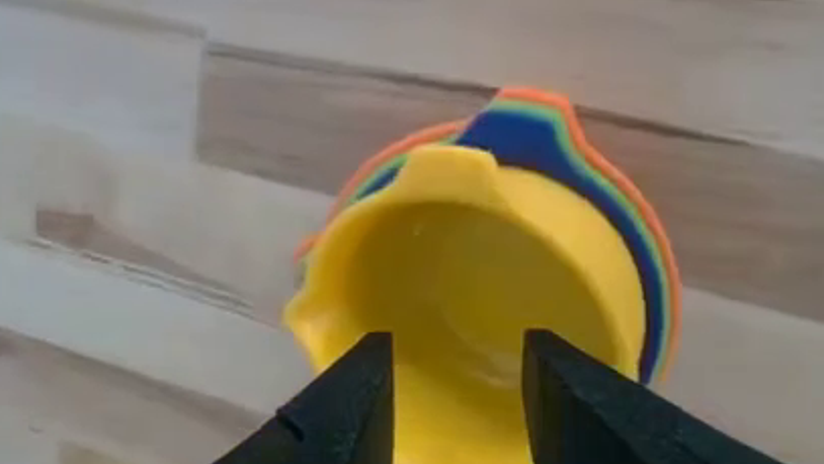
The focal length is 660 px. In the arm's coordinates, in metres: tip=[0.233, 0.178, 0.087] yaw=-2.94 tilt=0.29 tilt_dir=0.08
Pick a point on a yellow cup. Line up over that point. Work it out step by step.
Yellow cup: at (474, 256)
Going straight down, the gripper lands at: (507, 261)
Offset right in the image ≈ -0.007 m
Offset up in the image ≈ -0.001 m
Image right, in the arm's axes = (cos(yaw), sin(yaw)) = (cos(-2.94), sin(-2.94)) = (-0.980, -0.200)
Image up, in the arm's axes = (-sin(yaw), cos(yaw)) = (0.200, -0.980)
Move = offset right * image right + offset up * image up = -0.007 * (-0.980, -0.200) + (-0.001) * (0.200, -0.980) = (0.007, 0.002) m
Target = tip + move = (0.233, 0.178) + (0.007, 0.002) = (0.240, 0.180) m
Length of the move = sqrt(0.007^2 + 0.002^2) = 0.007 m
Lined up before moving (within 0.02 m)? 0.007 < 0.02, so yes
